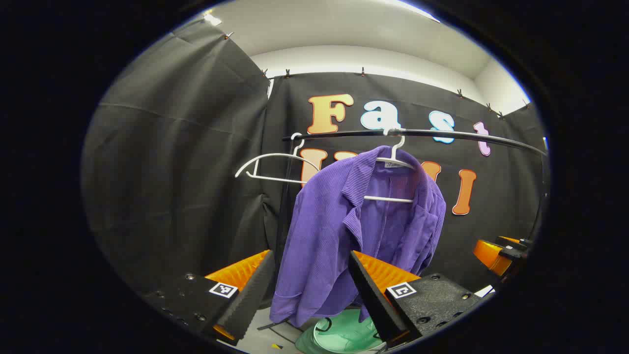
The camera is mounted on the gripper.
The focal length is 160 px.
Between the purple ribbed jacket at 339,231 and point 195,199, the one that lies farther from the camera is point 195,199.
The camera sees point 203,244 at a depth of 53 centimeters.
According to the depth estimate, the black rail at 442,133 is 25 centimeters from the camera.
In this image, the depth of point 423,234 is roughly 29 centimeters.
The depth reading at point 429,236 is 29 centimeters.
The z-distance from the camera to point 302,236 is 30 centimeters.
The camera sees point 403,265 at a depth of 29 centimeters.
